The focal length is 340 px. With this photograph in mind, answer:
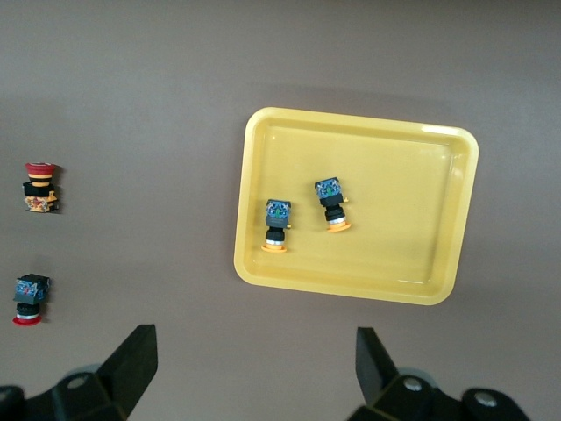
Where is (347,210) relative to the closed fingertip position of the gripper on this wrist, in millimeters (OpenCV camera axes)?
(111, -61, 361)

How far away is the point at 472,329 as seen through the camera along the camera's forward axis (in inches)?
21.22

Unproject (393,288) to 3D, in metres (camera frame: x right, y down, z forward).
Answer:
(0.171, 0.118, 0.523)

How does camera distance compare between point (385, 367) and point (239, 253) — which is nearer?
point (385, 367)

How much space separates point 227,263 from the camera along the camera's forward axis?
54.8 centimetres

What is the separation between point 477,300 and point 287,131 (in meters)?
0.40

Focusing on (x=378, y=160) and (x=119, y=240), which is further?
(x=119, y=240)

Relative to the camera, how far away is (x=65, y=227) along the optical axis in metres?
0.55

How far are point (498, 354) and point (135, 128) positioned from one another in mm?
681

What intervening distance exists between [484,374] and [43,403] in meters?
0.63

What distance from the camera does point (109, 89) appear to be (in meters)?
0.52

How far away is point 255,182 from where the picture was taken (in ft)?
1.70

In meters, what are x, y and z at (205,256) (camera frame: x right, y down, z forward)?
(-0.125, 0.072, 0.549)

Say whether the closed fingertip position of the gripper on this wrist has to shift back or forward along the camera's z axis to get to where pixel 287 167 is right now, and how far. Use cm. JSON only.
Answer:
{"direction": "forward", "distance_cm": 35.7}

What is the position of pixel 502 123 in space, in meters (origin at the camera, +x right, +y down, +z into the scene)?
(0.323, -0.130, 0.494)

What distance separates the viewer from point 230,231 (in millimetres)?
540

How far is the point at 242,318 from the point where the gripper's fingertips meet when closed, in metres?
0.42

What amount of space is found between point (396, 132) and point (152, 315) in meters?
0.49

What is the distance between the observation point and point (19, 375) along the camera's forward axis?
0.60 metres

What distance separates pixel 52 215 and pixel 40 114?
0.16 m

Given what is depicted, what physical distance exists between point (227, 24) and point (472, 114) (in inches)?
15.10

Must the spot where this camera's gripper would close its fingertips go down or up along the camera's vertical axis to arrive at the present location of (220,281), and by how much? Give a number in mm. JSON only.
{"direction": "down", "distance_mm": 54}

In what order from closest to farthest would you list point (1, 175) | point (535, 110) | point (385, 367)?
point (385, 367) < point (535, 110) < point (1, 175)

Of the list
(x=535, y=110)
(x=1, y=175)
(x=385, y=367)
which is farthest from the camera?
(x=1, y=175)

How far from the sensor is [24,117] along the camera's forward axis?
53.2 cm

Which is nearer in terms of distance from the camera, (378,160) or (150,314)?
(378,160)

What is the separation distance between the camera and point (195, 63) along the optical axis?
1.662 ft
